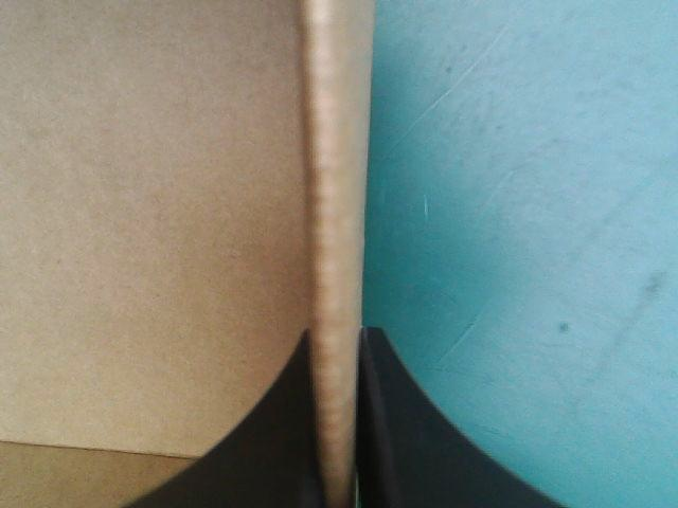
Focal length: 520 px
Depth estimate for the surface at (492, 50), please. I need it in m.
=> 0.209 m
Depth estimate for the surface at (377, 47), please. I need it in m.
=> 0.218 m
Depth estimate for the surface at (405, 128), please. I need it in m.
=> 0.220 m
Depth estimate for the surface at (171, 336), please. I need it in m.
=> 0.191 m
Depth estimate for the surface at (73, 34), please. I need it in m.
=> 0.166 m
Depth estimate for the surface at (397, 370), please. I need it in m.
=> 0.098 m
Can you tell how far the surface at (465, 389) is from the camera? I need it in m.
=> 0.227 m
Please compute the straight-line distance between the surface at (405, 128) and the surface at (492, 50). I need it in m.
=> 0.045 m
